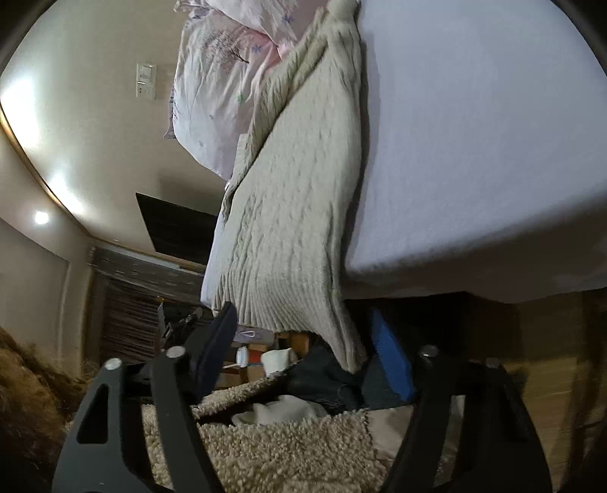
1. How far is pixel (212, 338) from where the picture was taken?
8 centimetres.
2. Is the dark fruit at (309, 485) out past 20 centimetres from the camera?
I don't see any dark fruit in this image.
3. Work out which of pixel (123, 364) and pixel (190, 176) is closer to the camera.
Pixel (123, 364).
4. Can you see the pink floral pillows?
Yes.
